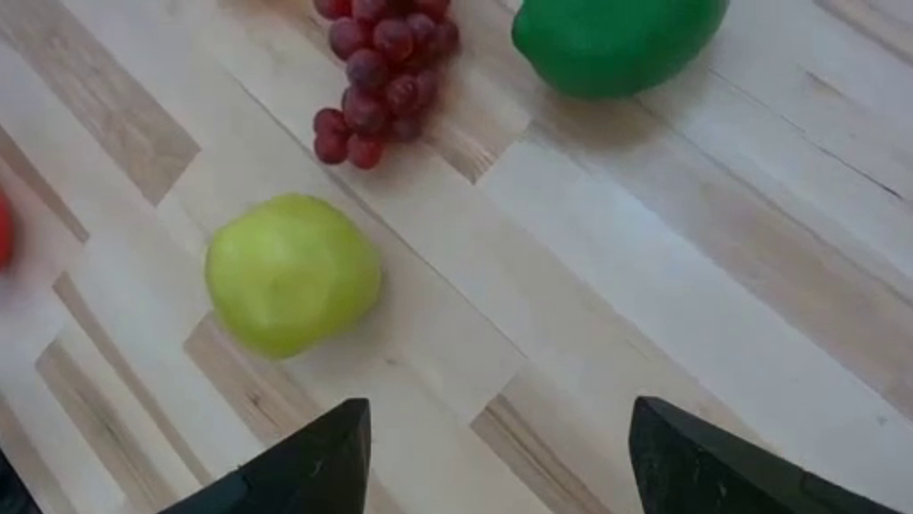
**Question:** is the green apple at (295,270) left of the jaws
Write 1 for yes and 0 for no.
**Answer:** 1

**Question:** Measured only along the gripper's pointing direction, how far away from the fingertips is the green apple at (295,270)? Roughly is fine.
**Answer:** 0.14 m

